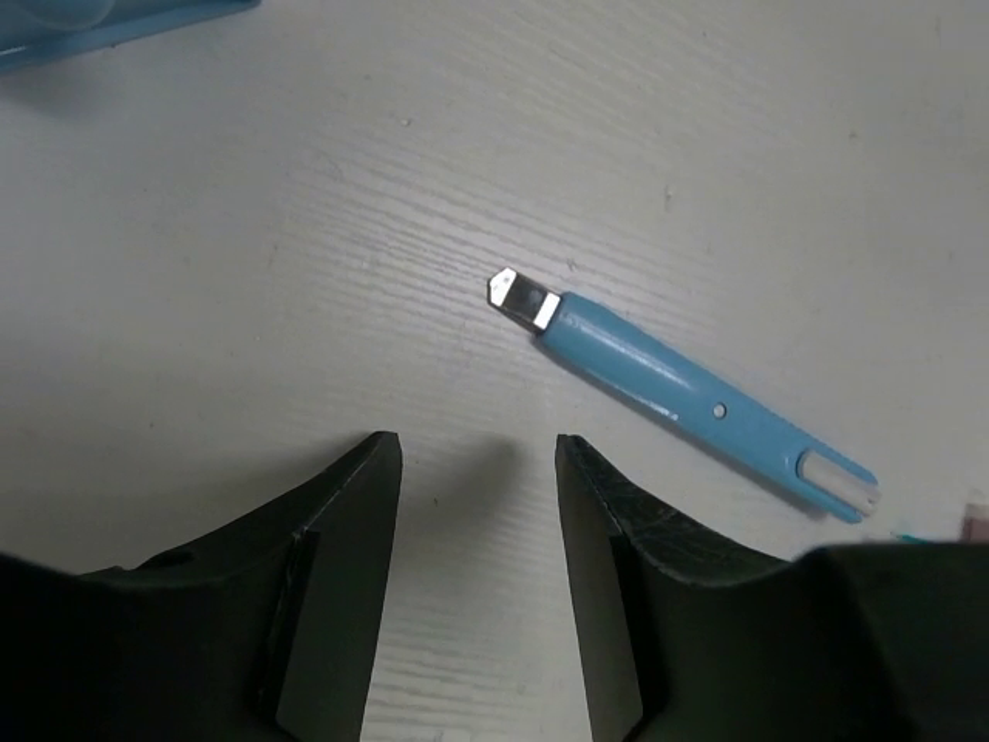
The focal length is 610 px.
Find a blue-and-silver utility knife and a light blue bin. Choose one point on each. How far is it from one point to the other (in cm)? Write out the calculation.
Blue-and-silver utility knife: at (575, 328), depth ≈ 16.0 cm
Light blue bin: at (39, 30), depth ≈ 11.8 cm
Gap in the image plane ≈ 12.4 cm
Depth gap = 16.0 − 11.8 = 4.2 cm
Total distance = √(gap in the image plane² + depth gap²) = √(12.4² + 4.2²) = 13.1 cm
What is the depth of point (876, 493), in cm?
19.3
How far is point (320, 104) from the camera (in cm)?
14.5
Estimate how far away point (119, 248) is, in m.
0.13
